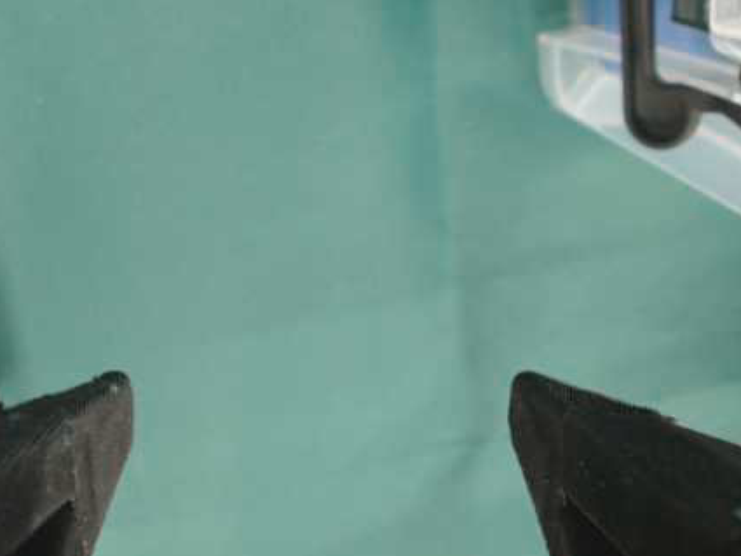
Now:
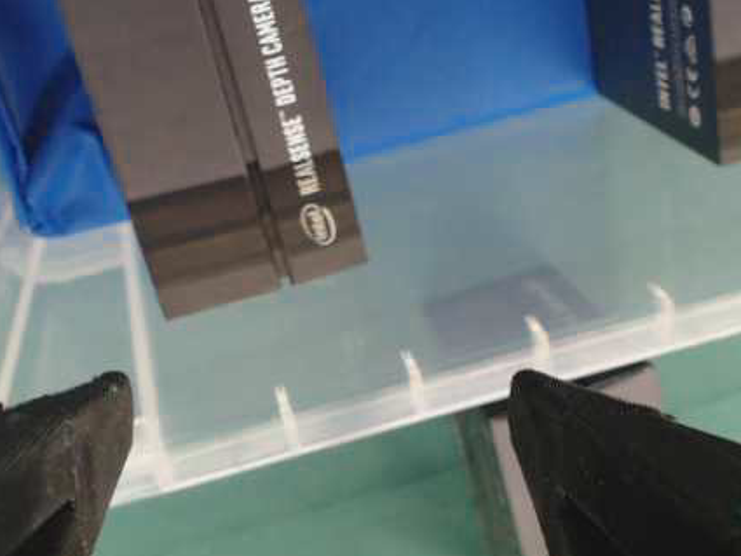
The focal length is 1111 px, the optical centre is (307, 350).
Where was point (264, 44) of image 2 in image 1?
out of view
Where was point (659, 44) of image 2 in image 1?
out of view
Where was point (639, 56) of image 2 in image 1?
out of view
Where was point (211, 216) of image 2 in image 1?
out of view
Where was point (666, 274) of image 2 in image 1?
out of view
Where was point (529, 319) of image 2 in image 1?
out of view
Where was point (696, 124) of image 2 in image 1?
out of view
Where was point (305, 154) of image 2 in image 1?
out of view
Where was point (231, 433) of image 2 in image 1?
out of view
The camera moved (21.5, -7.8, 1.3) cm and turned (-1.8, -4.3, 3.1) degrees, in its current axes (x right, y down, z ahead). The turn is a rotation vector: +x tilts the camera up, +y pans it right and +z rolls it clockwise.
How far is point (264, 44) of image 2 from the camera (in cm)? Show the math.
In image 1: out of view, so can't triangulate
Estimated depth ≈ 26.0 cm
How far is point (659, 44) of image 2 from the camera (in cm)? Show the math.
In image 1: out of view, so can't triangulate
Estimated depth ≈ 30.9 cm
